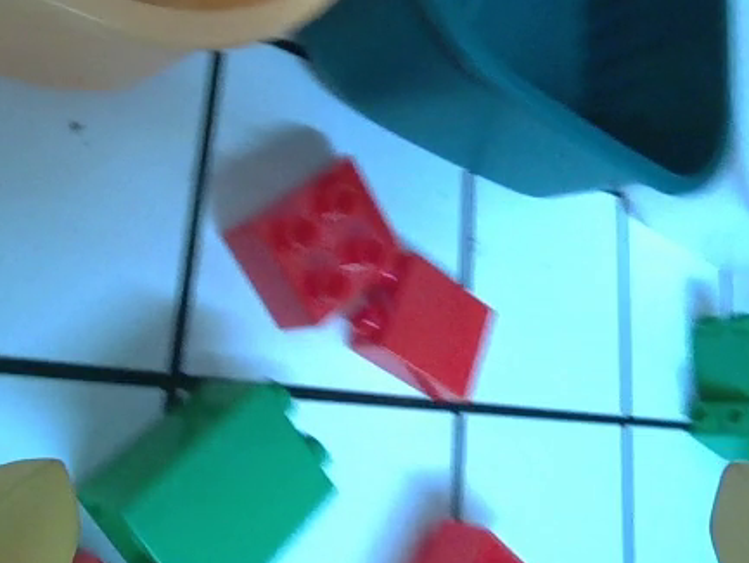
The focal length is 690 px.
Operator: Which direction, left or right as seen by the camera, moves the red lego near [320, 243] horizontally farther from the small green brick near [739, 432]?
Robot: Left
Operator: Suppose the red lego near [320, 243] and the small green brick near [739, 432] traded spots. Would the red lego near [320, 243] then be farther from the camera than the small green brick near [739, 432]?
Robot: Yes
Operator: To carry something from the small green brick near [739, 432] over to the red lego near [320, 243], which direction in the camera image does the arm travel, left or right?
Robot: Left
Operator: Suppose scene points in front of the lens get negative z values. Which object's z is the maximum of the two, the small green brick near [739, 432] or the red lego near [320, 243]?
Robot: The red lego
